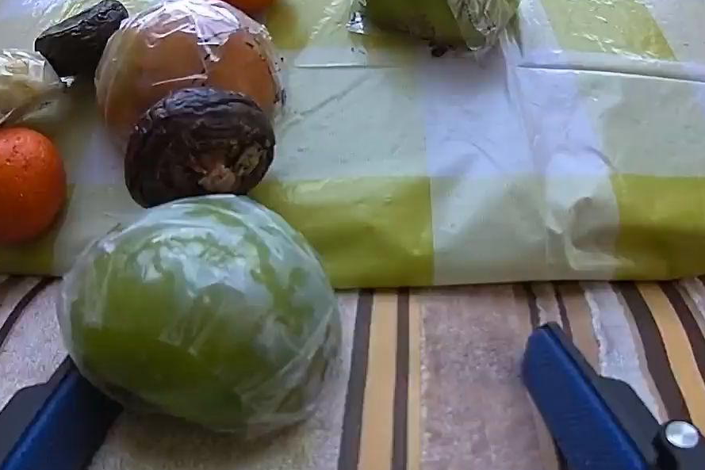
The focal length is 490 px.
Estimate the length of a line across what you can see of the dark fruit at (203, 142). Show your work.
Physical size ~ 3.8 cm
Opposite edges: (125, 153), (273, 133)
Apparent size = sqrt((273 - 125)**2 + (153 - 133)**2) = 149 px
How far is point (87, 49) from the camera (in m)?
0.153
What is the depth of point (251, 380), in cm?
8.1
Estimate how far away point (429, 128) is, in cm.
14.6
